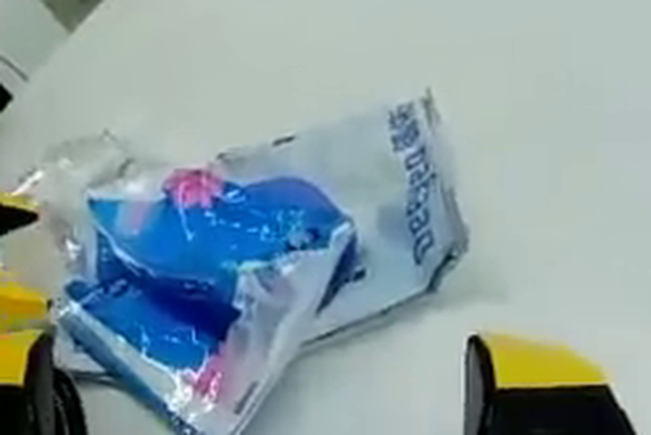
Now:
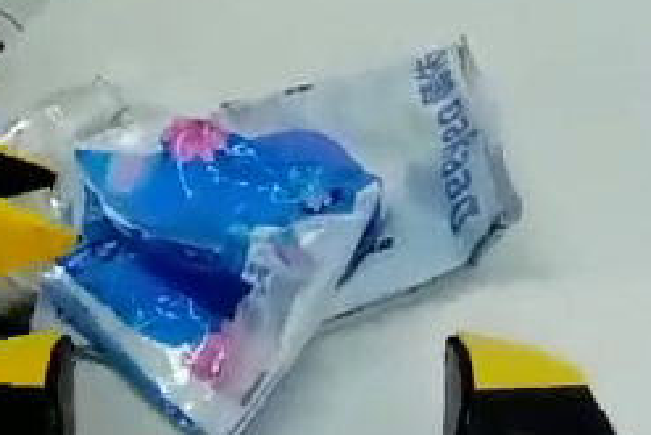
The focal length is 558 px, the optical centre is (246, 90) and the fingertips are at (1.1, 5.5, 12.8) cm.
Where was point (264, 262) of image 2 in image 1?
[250, 291]
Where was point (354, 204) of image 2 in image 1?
[330, 241]
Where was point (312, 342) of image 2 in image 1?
[295, 362]
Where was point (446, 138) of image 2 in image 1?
[411, 181]
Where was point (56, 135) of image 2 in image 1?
[69, 185]
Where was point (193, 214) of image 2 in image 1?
[193, 254]
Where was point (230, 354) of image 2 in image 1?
[225, 372]
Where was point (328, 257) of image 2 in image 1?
[305, 286]
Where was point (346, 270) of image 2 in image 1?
[324, 297]
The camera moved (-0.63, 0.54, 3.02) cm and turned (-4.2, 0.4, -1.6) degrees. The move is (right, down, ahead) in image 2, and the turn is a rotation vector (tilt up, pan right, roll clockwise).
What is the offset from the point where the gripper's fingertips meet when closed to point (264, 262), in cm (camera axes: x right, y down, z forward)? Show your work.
In image 1: (250, 291)
Lens distortion: small
Without the rotation = (250, 291) rotated by (4.2, -0.4, 1.6) degrees = (241, 246)
Parallax in x = 241 - 264 = -23 px
Pixels from centre = 241 - 246 = -5 px
Depth = (focal length * move right - pixels from centre * move ahead) / parallax = (558 * (-0.63) - (-5) * 3.02) / (-23) = (-351.54 - (-15.1)) / (-23) = -336.44 / (-23) = 14.6 cm
Right of the camera ≈ 0.5 cm
Down from the camera ≈ 4.7 cm
Offset = (right, down, depth) - fingertips = (0.5, 4.7, 14.6) - (1.1, 5.5, 12.8) = (-0.6, -0.8, 1.8) cm
Between the fingers? no
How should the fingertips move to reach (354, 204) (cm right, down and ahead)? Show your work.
In image 1: (330, 241)
Lens distortion: small
Without the rotation = (330, 241) rotated by (4.2, -0.4, 1.6) degrees = (321, 200)
Parallax in x = 321 - 354 = -33 px
Pixels from centre = 321 - 246 = 75 px
Depth = (focal length * move right - pixels from centre * move ahead) / parallax = (558 * (-0.63) - 75 * 3.02) / (-33) = (-351.54 - 226.5) / (-33) = -578.04 / (-33) = 17.5 cm
Right of the camera ≈ 3.5 cm
Down from the camera ≈ 3.7 cm
Offset = (right, down, depth) - fingertips = (3.5, 3.7, 17.5) - (1.1, 5.5, 12.8) = (2.4, -1.8, 4.7) cm
Between the fingers? no
